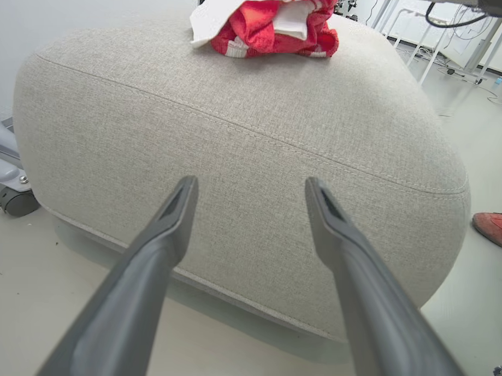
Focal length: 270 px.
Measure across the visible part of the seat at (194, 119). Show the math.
Physical size ≈ 48.4 cm
Edge pixels: (37, 52), (464, 236)
Size in the image = √((464 − 37)² + (236 − 52)²) = 465 px
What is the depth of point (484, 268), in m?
0.61
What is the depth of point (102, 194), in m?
0.30
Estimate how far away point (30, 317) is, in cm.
36.2
